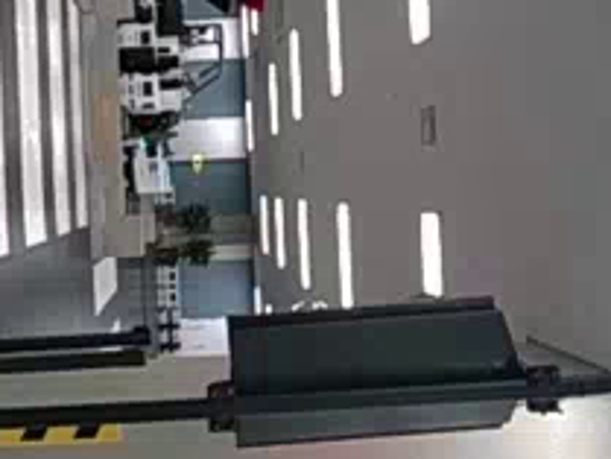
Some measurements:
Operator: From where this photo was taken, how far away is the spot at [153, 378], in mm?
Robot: 2411
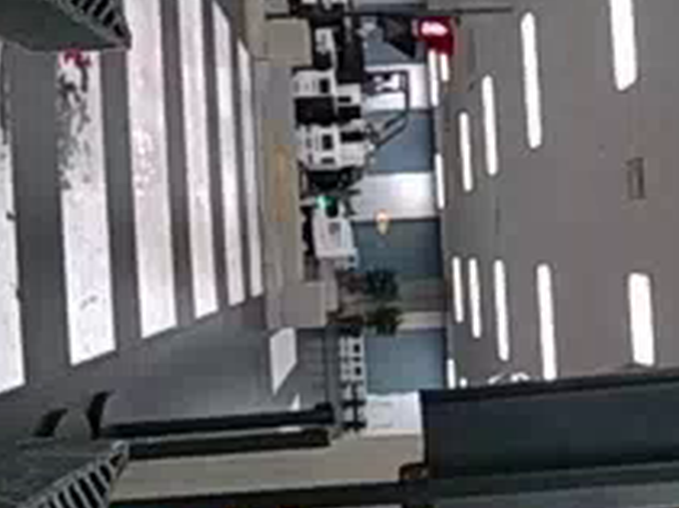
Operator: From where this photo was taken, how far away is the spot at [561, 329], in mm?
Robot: 6000
